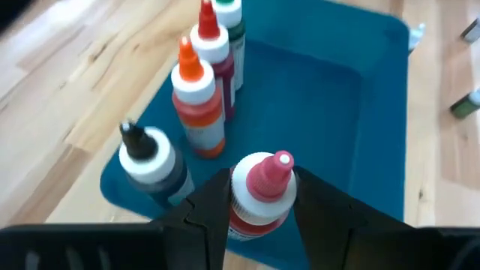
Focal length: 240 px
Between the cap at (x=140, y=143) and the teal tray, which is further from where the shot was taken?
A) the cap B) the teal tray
B)
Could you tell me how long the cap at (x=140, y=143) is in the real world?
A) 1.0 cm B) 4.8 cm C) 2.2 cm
C)
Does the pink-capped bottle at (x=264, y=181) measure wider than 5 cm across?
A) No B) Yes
A)
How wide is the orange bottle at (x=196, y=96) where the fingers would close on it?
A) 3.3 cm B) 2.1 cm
A)
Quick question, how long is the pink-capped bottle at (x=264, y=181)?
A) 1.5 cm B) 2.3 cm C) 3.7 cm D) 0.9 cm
C)
